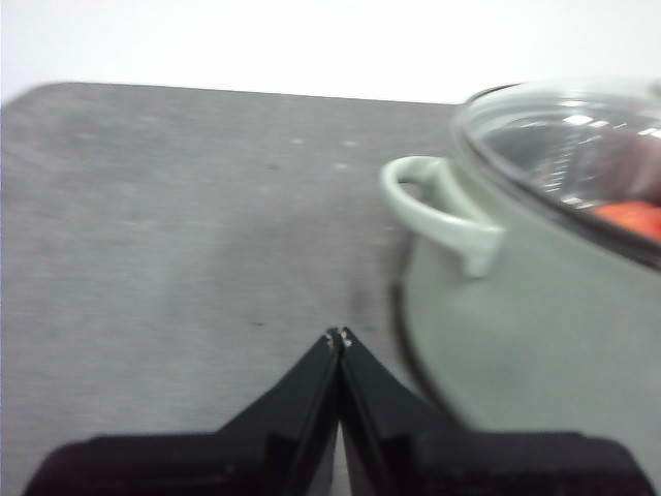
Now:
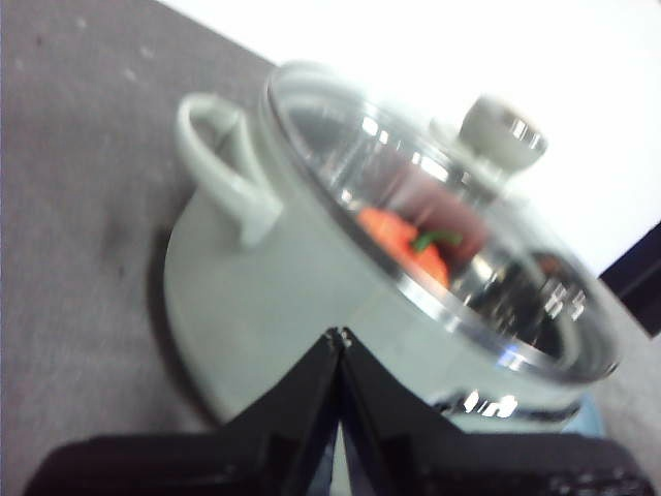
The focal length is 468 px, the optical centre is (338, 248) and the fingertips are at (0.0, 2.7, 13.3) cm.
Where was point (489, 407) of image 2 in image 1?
out of view
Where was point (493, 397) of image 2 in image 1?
out of view
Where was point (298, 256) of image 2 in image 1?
[534, 274]
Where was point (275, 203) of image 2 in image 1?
[495, 229]
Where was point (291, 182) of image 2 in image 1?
[506, 205]
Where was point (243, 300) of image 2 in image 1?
[486, 330]
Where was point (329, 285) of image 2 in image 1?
[580, 296]
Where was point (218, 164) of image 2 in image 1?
[427, 209]
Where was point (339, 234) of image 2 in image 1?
[575, 237]
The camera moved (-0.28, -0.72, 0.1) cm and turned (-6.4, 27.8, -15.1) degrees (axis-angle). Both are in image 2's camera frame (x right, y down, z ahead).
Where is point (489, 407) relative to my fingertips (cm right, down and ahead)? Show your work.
In image 1: out of view, so can't triangulate
Estimated depth ≈ 19.5 cm
Right of the camera = (x - centre x) · depth / focal length = (489 - 338) · 19.5 / 468 = 6.3 cm
Down from the camera = (y - centre y) · depth / focal length = (407 - 248) · 19.5 / 468 = 6.6 cm
From the fingertips = (right, down, depth) - fingertips = (6.3, 6.6, 19.5) - (0.0, 2.7, 13.3) = (6.3, 3.9, 6.2) cm
Between the fingers? no
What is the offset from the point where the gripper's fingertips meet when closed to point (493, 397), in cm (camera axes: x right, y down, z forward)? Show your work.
In image 1: out of view, so can't triangulate
Estimated depth ≈ 19.2 cm
Right of the camera = (x - centre x) · depth / focal length = (493 - 338) · 19.2 / 468 = 6.4 cm
Down from the camera = (y - centre y) · depth / focal length = (397 - 248) · 19.2 / 468 = 6.1 cm
From the fingertips = (right, down, depth) - fingertips = (6.4, 6.1, 19.2) - (0.0, 2.7, 13.3) = (6.4, 3.4, 5.9) cm
Between the fingers? no
